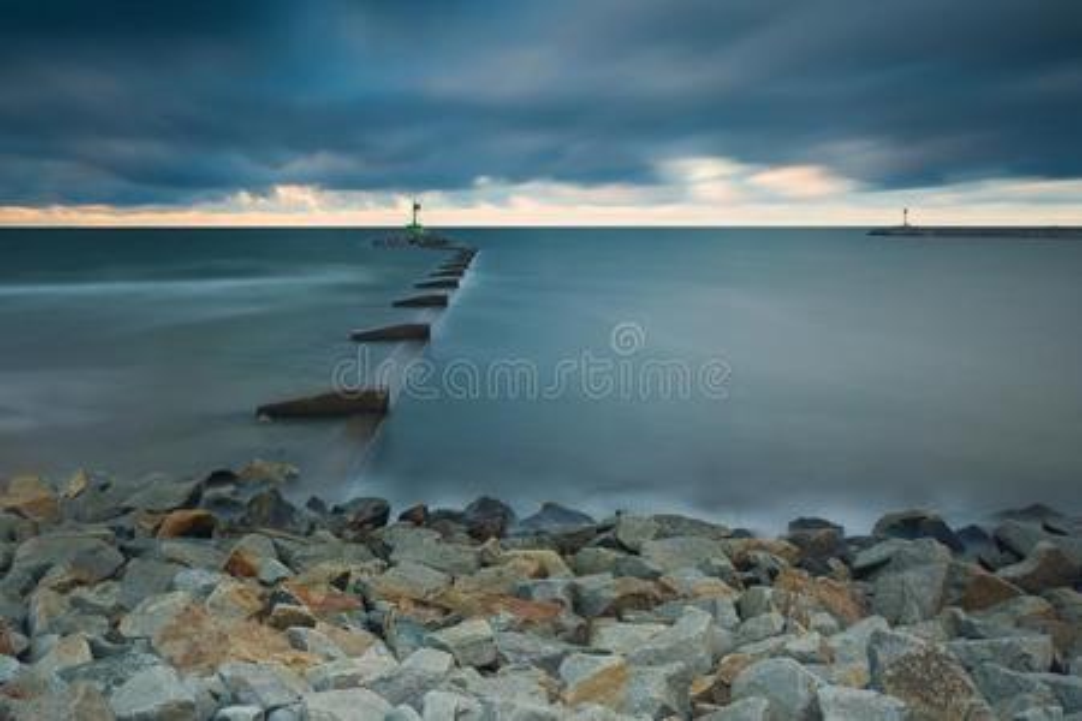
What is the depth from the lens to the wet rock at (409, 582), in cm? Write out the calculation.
Edge pixels: (367, 581), (451, 580)
True size across the view ≈ 33.0 cm
Size in pixels = √((451 − 367)² + (581 − 580)²) = 84 px
Focal length ≈ 970 px
Depth = focal length × true size ÷ size in pixels = 970 × 33.0 ÷ 84 = 381.1 cm
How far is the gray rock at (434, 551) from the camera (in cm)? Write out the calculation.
Edge pixels: (390, 541), (479, 560)
True size across the view ≈ 39.7 cm
Size in pixels = √((479 − 390)² + (560 − 541)²) = 91 px
Depth = focal length × true size ÷ size in pixels = 970 × 39.7 ÷ 91 = 423.2 cm
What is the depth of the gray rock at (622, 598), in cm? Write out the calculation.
Edge pixels: (573, 599), (660, 590)
True size across the view ≈ 32.9 cm
Size in pixels = √((660 − 573)² + (599 − 590)²) = 87 px
Depth = focal length × true size ÷ size in pixels = 970 × 32.9 ÷ 87 = 366.8 cm
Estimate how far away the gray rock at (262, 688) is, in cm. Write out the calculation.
Edge pixels: (223, 683), (306, 688)
True size across the view ≈ 22.4 cm
Size in pixels = √((306 − 223)² + (688 − 683)²) = 83 px
Depth = focal length × true size ÷ size in pixels = 970 × 22.4 ÷ 83 = 261.8 cm
